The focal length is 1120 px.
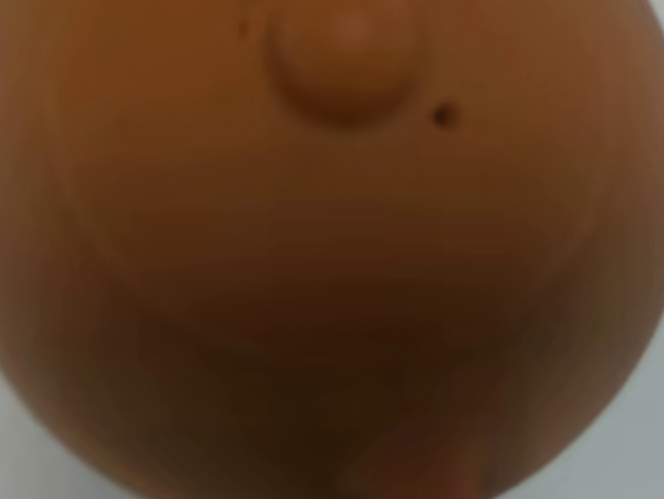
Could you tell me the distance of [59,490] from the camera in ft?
0.719

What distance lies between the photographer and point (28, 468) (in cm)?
21.4

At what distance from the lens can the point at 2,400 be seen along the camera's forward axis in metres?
0.208

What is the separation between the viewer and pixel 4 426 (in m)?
0.209
